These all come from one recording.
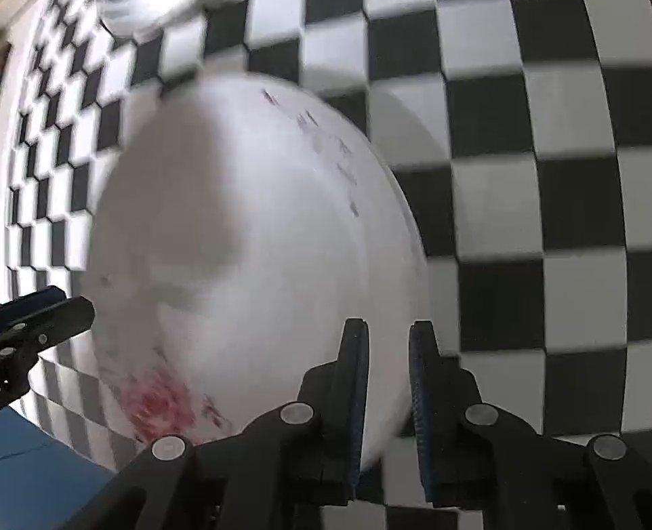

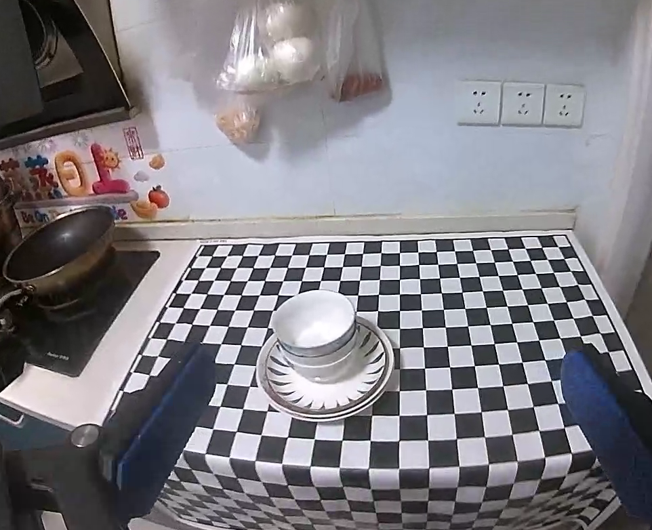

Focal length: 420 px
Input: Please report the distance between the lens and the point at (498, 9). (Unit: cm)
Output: around 57.6 cm
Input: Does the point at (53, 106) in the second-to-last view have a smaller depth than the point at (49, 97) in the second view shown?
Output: yep
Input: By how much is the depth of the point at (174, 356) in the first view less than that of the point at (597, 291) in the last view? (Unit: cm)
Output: 43.7 cm
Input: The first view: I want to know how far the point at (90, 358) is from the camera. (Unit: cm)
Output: around 28.7 cm
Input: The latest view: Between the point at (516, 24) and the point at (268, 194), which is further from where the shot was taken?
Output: the point at (268, 194)
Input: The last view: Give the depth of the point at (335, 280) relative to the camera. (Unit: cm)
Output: around 79.4 cm
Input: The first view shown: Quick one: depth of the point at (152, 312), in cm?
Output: around 21.5 cm
